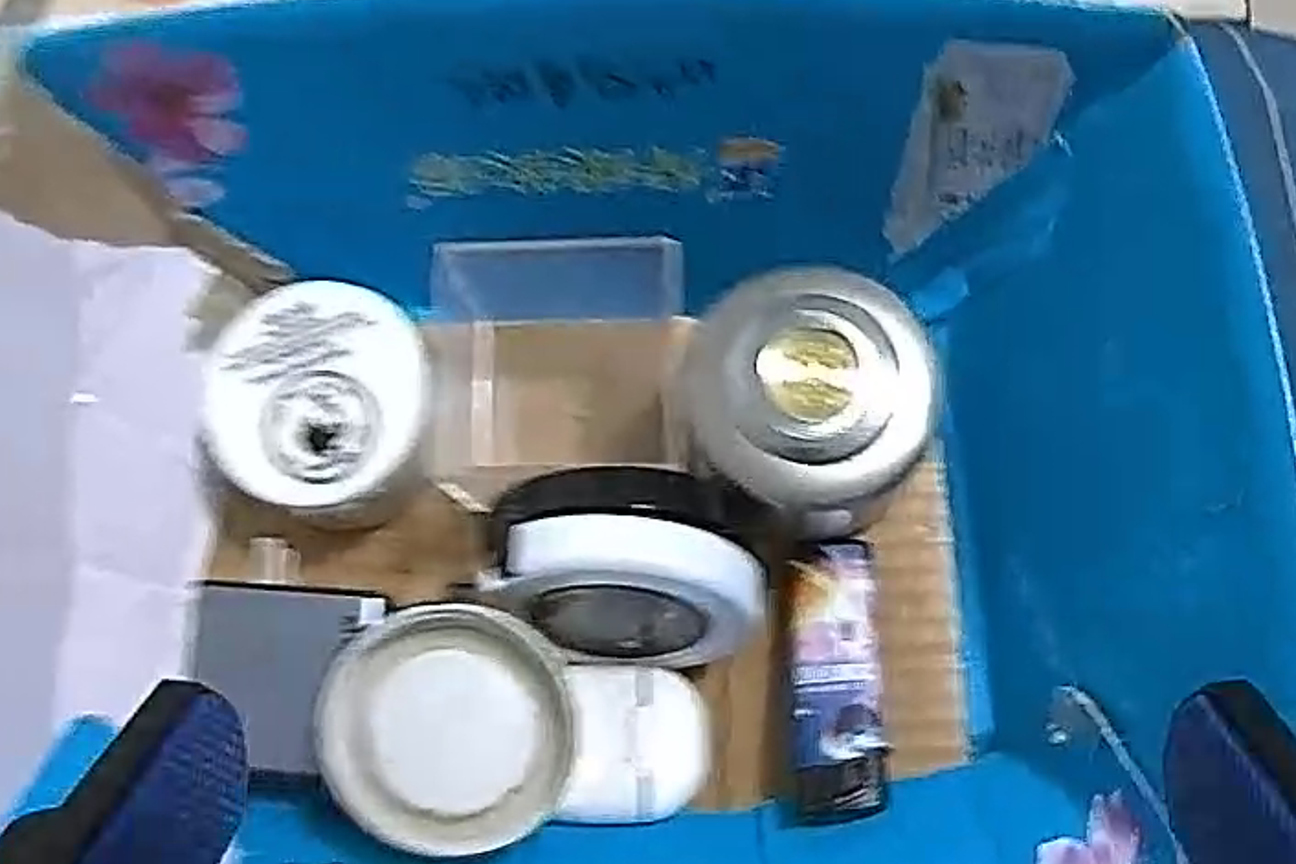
- To make the centring error on the phone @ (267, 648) worse, should the camera be rotated right or left?
- right
- Cropping away the half of the image with the phone, which half would be kept, right or left?
- right
